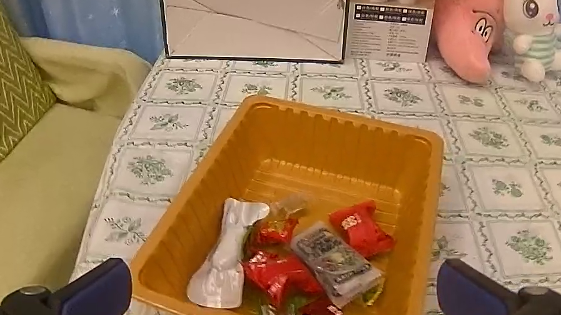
In this image, would the grey packet be right or left of the white wrapper? right
Direction check: does moving the small box seen at 391,4 to the white wrapper mean going left or right in the image? left
In the camera view, which way is the white rabbit plush seen at 535,17 from the grey packet: left or right? right
